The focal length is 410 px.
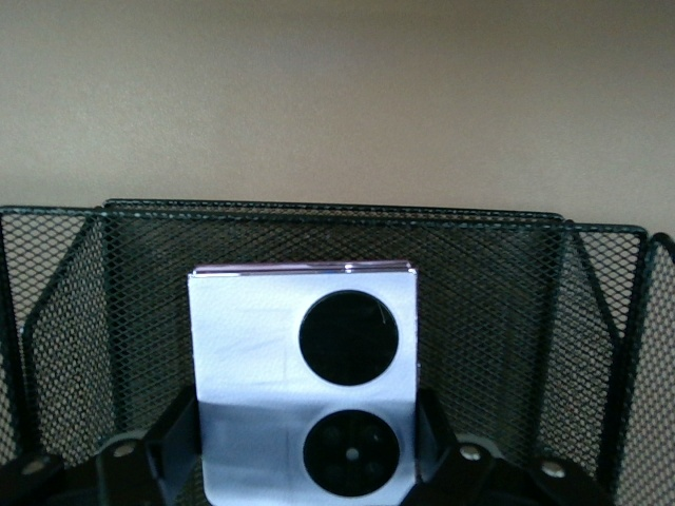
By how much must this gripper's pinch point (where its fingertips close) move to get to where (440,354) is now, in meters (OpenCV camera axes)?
(0.067, -0.004, 0.064)

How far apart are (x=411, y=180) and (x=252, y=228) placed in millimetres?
87

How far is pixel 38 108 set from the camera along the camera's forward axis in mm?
207

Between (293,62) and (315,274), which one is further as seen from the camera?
(293,62)

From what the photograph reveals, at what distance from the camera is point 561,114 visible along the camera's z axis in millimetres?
208

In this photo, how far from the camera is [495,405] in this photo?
0.768 ft

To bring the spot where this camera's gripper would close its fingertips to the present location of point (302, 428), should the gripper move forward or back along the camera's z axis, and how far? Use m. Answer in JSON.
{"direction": "back", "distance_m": 0.025}

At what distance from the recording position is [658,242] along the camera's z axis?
143mm

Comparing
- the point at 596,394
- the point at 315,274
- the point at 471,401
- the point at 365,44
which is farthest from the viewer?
the point at 471,401

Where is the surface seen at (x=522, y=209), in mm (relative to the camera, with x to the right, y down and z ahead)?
(96, -24, 215)

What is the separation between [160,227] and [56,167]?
6.3 centimetres

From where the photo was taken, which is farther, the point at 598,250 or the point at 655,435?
the point at 655,435

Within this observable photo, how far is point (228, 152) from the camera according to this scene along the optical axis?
0.210 metres

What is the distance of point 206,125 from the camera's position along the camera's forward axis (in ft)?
0.684

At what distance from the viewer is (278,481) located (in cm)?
14.0

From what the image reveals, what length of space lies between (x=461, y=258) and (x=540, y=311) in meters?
0.055

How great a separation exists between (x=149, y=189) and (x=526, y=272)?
20.6 centimetres

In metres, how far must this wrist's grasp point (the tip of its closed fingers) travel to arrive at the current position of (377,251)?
0.086

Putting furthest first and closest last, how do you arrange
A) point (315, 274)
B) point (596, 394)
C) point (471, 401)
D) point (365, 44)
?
point (471, 401) > point (365, 44) > point (596, 394) > point (315, 274)

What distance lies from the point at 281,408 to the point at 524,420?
166 mm

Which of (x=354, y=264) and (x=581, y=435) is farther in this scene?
(x=581, y=435)

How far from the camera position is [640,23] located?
0.201m

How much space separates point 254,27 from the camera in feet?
0.660

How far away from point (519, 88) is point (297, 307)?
0.163 meters

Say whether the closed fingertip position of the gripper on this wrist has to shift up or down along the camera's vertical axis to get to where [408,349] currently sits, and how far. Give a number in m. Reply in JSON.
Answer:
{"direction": "up", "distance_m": 0.028}

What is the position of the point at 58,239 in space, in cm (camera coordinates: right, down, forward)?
(-13.8, -0.7, 19.8)

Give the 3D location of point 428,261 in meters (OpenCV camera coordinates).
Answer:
(0.047, 0.004, 0.217)
